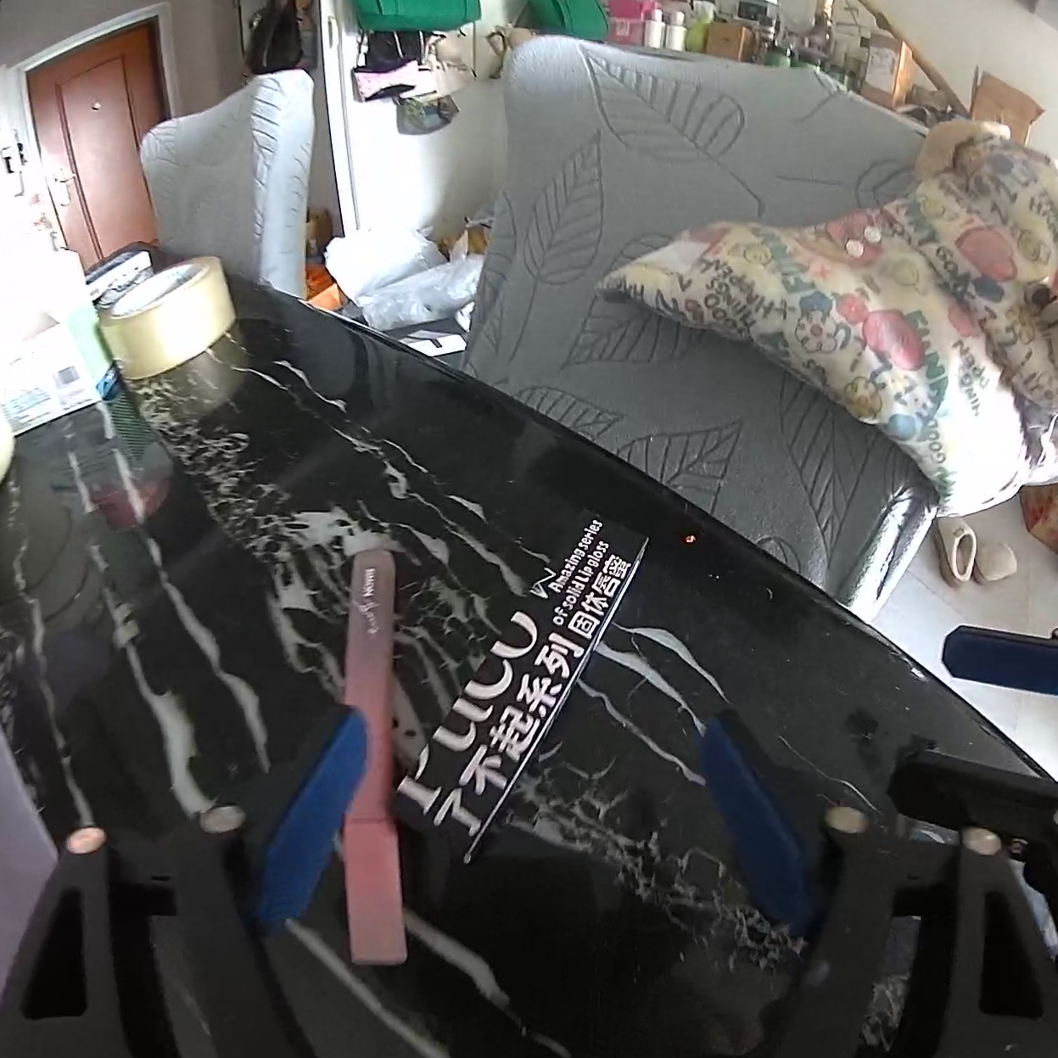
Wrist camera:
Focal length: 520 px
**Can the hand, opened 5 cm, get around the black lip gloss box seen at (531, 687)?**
yep

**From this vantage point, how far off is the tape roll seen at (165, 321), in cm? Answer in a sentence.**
From the lens, the tape roll seen at (165, 321) is about 25.5 cm away.

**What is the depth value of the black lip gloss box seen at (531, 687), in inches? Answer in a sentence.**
From the viewpoint of this photo, the black lip gloss box seen at (531, 687) is 5.6 in away.

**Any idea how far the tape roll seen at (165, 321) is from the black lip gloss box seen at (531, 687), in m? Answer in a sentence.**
The tape roll seen at (165, 321) and the black lip gloss box seen at (531, 687) are 0.334 m apart.

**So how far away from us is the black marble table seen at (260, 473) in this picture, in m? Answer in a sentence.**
In this image, the depth of the black marble table seen at (260, 473) is roughly 0.217 m.

